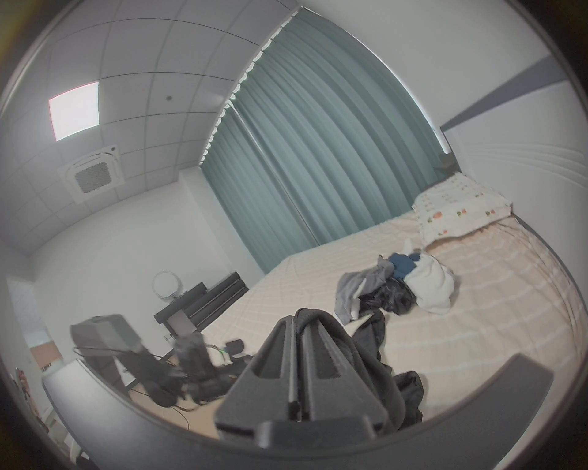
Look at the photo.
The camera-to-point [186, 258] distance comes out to 2.7 m.
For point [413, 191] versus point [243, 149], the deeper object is point [243, 149].
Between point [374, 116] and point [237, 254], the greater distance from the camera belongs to point [237, 254].
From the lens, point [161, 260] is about 2.4 m away.
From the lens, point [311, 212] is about 2.0 m away.
